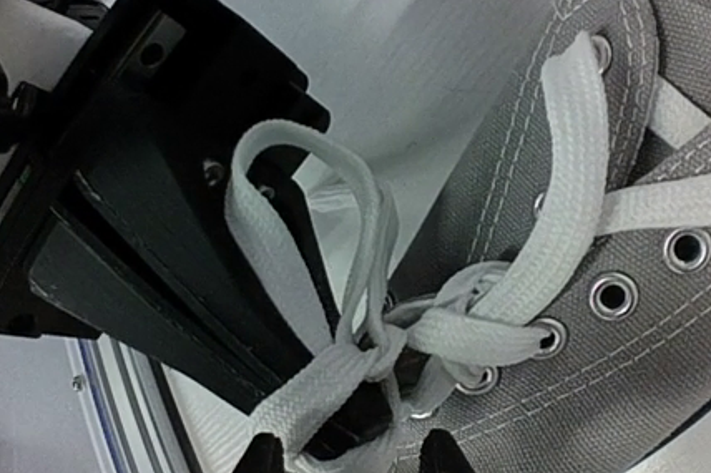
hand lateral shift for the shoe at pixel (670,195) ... Right: 5.0 cm
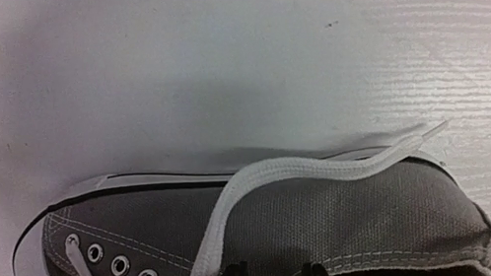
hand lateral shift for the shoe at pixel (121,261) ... Left: 6.6 cm
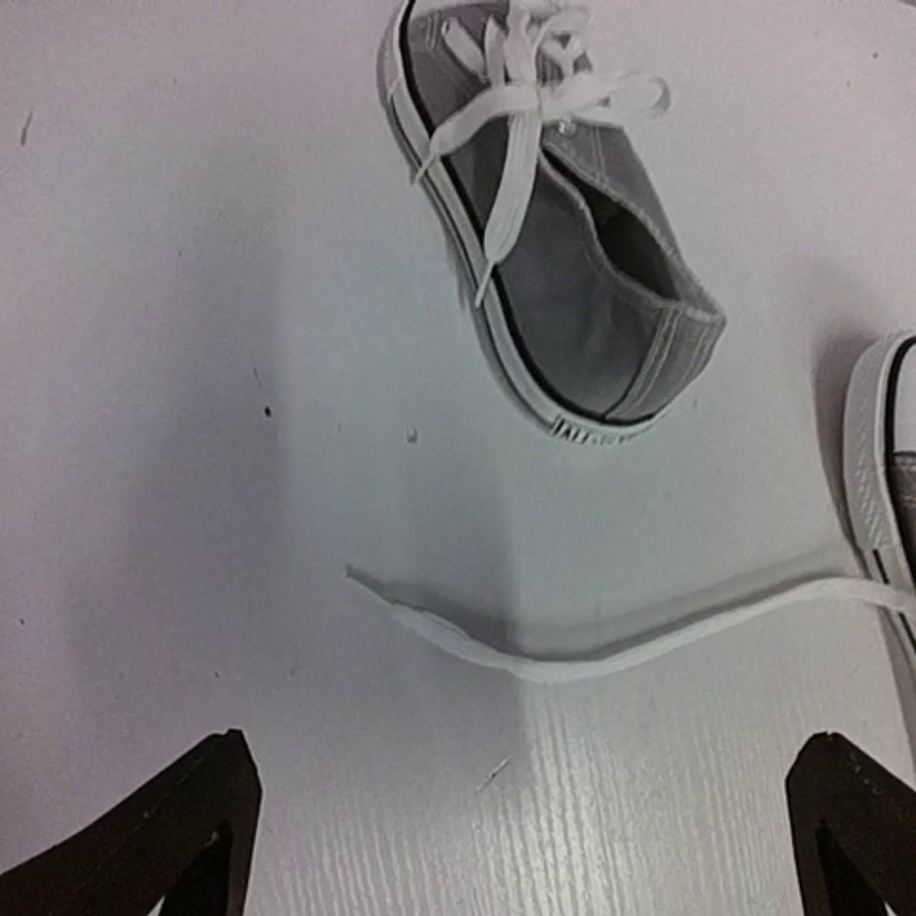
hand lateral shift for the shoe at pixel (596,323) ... Right: 1.9 cm
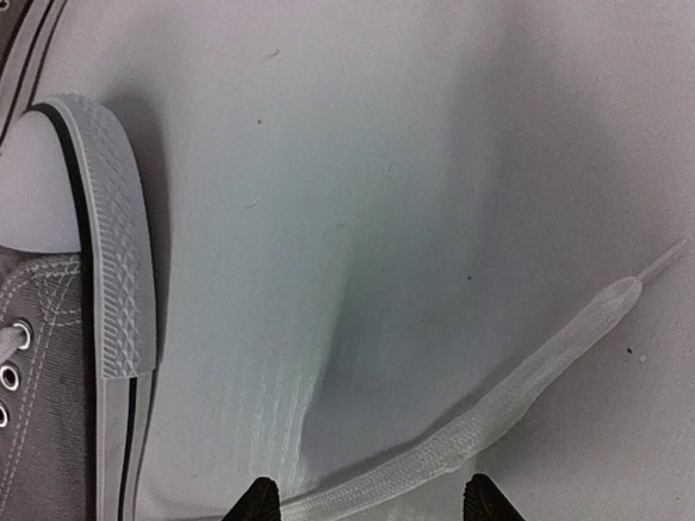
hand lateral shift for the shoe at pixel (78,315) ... Left: 9.0 cm
